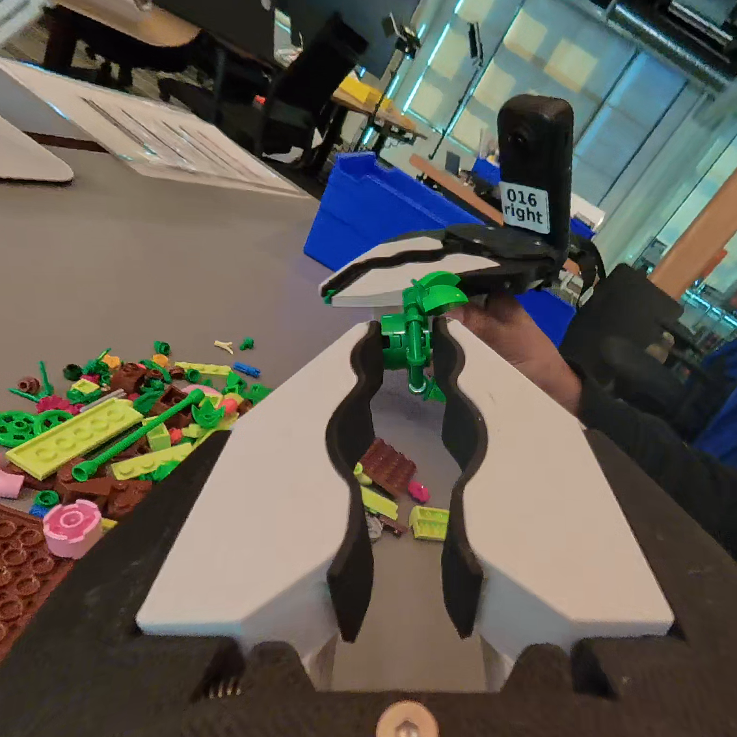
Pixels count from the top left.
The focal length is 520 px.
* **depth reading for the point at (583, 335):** 2.64 metres.
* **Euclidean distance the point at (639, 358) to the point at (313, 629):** 2.37 metres.
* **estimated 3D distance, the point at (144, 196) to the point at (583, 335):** 2.54 metres.
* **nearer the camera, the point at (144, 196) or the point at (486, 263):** The point at (486, 263).
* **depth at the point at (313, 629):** 0.07 metres.
